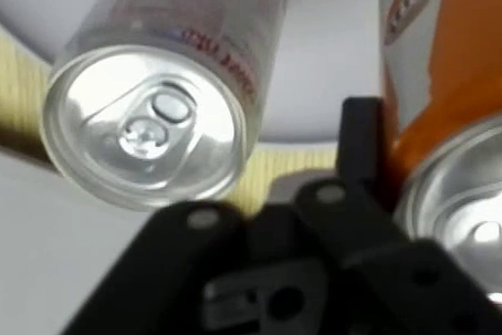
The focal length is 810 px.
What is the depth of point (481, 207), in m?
0.132
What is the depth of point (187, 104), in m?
0.202
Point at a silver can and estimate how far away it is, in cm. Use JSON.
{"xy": [155, 102], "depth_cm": 20.2}
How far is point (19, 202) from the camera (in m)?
0.343
